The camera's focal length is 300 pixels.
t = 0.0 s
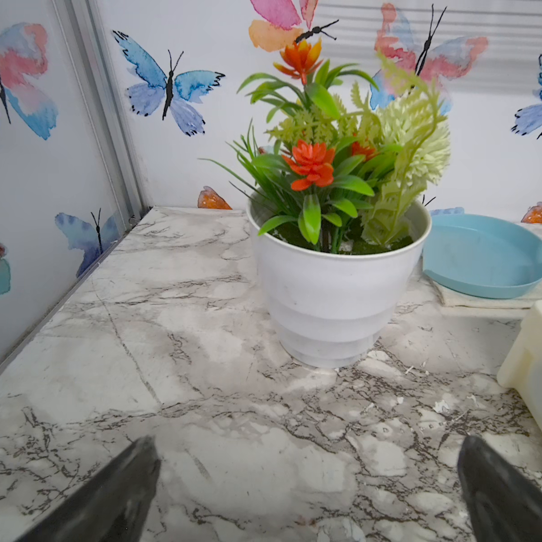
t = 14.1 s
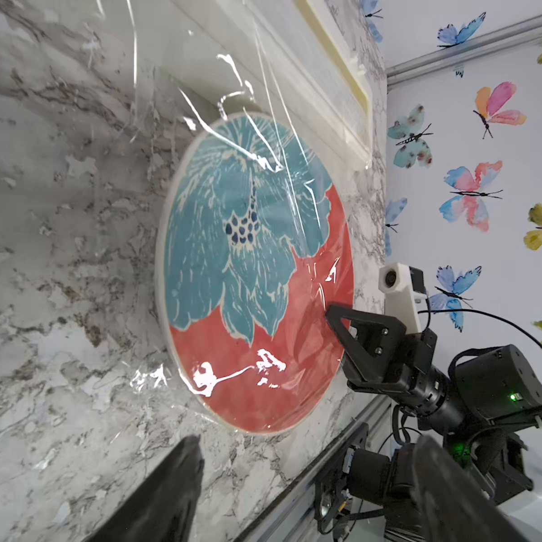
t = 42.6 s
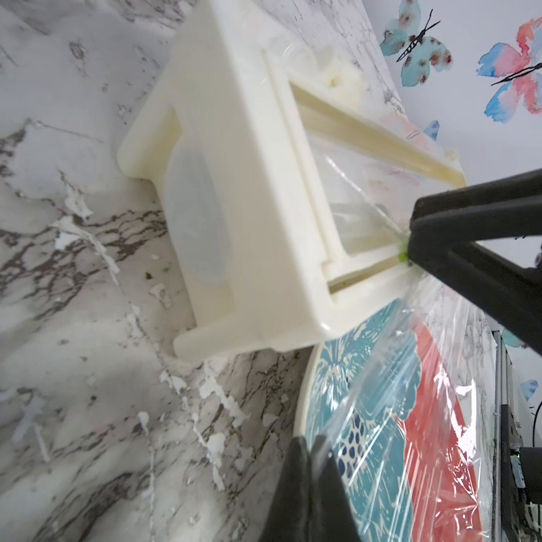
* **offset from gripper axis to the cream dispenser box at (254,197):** 0.5 inches left, 2.8 inches up.
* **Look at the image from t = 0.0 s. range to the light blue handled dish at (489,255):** 14.7 inches.
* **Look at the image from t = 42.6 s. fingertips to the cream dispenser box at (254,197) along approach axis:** 0.6 inches.
